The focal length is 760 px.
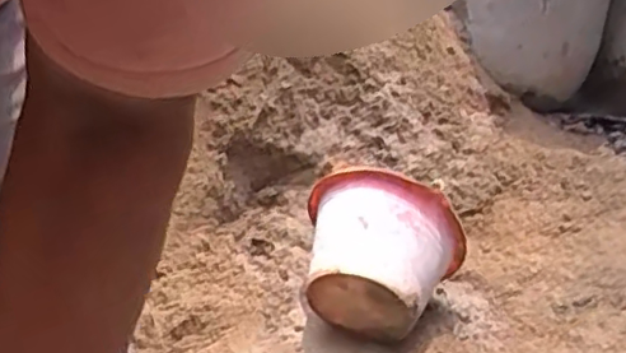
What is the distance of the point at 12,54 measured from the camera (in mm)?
542

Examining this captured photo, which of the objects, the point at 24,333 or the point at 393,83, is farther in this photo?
the point at 393,83

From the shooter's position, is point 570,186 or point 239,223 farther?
point 570,186

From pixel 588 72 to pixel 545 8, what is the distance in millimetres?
410

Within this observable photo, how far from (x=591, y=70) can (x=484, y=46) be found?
54.7 cm

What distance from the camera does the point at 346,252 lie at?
1.307 metres

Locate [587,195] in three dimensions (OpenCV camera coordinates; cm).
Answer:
(69.8, 4.8, 195.1)

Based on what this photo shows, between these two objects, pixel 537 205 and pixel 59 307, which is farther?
pixel 537 205

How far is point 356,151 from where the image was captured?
5.732ft

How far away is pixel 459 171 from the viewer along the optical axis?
1.799 m

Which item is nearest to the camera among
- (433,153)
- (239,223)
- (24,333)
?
(24,333)

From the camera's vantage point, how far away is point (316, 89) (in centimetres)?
178.7

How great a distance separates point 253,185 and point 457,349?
567mm

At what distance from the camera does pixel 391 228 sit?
4.375 feet

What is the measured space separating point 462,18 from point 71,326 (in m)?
2.190

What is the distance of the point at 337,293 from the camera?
128.9cm

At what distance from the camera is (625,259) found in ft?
5.462

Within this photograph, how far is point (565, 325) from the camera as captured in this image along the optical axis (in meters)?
1.428

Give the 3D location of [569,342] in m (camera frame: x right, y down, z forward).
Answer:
(0.464, 0.300, 1.391)

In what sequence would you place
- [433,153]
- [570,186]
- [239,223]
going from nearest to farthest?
[239,223], [433,153], [570,186]

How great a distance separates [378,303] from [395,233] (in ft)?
0.452

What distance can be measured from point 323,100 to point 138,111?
1390 mm

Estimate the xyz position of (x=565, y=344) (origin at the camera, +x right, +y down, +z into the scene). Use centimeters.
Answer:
(45.7, 30.4, 138.8)
